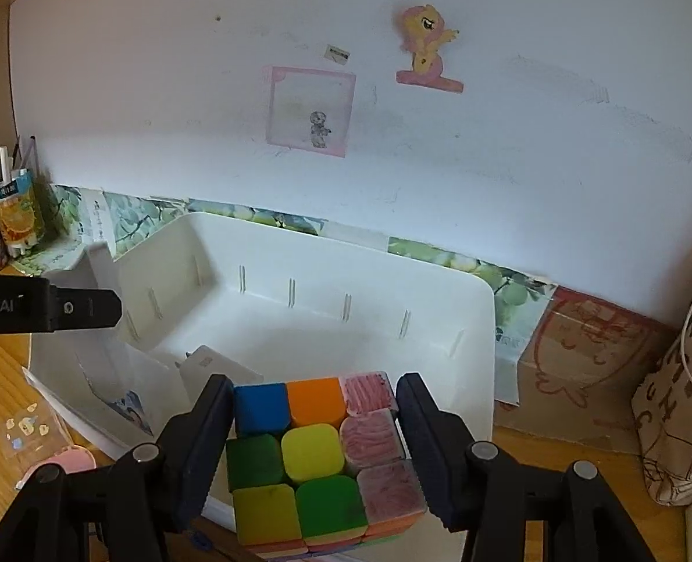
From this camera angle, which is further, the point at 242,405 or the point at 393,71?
the point at 393,71

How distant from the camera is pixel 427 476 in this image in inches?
3.21

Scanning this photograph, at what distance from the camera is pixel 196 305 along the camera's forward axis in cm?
36.5

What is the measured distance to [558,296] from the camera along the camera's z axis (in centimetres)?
28.5

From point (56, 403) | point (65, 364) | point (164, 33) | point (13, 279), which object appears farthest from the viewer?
point (164, 33)

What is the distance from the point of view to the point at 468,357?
0.932 ft

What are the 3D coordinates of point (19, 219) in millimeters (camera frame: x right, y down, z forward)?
(-498, -100, 375)

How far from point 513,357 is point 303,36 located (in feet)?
1.152

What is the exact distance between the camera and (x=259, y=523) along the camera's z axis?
0.081 meters

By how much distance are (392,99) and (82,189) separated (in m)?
0.428

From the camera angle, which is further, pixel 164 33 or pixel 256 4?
pixel 164 33

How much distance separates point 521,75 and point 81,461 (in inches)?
16.83

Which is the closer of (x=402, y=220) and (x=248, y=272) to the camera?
(x=402, y=220)

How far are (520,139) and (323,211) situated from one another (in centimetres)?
18.1

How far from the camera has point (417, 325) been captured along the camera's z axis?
34.1 centimetres

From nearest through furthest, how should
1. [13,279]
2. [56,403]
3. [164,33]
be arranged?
[13,279], [56,403], [164,33]

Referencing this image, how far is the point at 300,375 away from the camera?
1.006 ft

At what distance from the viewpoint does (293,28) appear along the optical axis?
236 mm

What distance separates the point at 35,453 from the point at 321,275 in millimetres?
304

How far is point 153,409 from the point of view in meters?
0.216

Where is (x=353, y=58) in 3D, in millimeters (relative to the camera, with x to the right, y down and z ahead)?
(9, -172, 240)

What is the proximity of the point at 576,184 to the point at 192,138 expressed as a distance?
350 millimetres

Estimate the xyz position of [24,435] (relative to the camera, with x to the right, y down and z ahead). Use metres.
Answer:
(-0.243, 0.118, 0.171)
